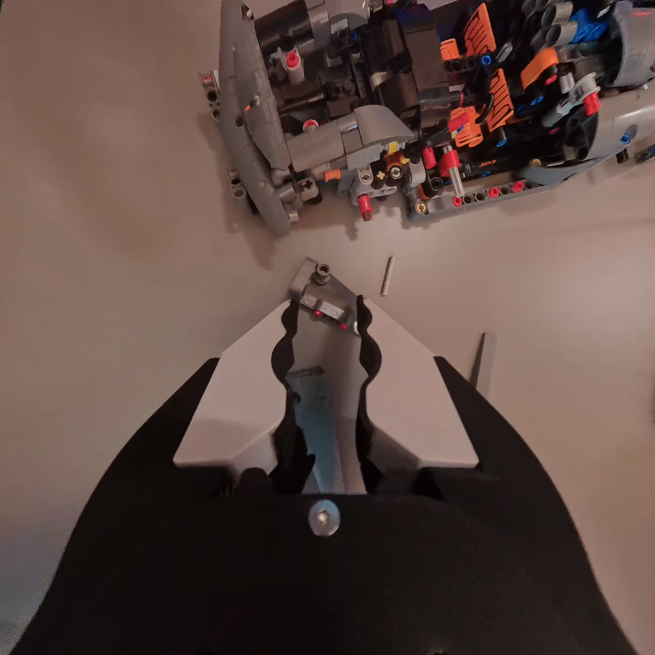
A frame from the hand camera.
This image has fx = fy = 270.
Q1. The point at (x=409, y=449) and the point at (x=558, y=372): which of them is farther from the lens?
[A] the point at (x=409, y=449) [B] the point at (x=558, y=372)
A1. [B] the point at (x=558, y=372)

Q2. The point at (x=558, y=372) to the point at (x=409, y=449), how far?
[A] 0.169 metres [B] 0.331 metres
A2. [A] 0.169 metres

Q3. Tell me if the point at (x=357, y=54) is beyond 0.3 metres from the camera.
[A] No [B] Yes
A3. [A] No

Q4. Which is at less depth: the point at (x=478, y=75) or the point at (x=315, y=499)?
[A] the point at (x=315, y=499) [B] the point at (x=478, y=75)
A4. [A] the point at (x=315, y=499)

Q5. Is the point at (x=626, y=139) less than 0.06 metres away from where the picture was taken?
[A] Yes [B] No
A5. [B] No

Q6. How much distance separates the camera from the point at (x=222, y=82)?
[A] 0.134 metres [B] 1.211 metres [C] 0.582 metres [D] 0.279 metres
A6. [A] 0.134 metres

